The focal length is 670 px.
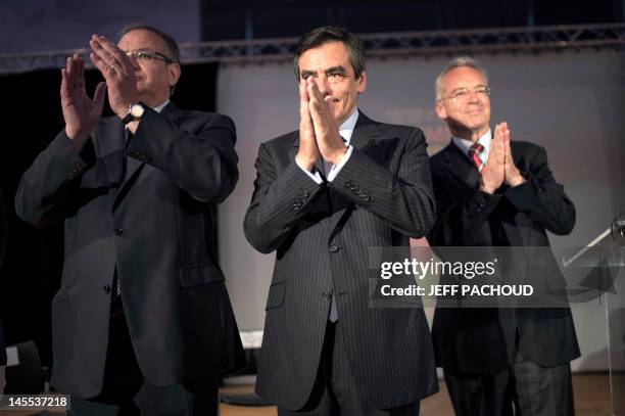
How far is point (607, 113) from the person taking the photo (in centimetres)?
659

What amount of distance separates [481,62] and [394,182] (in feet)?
16.8

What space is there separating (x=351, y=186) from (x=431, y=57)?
5148mm

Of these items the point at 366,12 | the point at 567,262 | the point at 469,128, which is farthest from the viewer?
the point at 366,12

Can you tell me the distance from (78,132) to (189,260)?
541 millimetres

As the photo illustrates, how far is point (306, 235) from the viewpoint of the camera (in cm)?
198

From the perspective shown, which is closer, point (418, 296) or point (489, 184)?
point (418, 296)

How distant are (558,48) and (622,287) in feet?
16.8

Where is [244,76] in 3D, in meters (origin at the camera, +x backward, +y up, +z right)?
(-6.83, 1.35, -0.70)

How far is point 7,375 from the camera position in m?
4.86

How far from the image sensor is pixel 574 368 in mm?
6664

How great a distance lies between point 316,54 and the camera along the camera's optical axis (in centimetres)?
214

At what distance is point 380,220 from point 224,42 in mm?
4742

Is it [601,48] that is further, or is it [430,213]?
[601,48]

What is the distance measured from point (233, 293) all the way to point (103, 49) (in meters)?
4.95

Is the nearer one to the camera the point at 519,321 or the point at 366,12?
the point at 519,321

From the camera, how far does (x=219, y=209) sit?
6.78 metres

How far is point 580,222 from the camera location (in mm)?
6652

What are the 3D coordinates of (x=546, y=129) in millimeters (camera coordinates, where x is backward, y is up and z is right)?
(-6602, 778, 2320)

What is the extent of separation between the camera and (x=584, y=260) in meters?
2.34

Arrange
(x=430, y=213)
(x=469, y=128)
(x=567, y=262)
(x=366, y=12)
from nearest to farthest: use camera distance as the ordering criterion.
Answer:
1. (x=430, y=213)
2. (x=567, y=262)
3. (x=469, y=128)
4. (x=366, y=12)

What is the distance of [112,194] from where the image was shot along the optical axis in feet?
6.98

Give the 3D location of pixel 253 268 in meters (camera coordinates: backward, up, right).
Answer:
(-6.77, -0.61, -0.60)
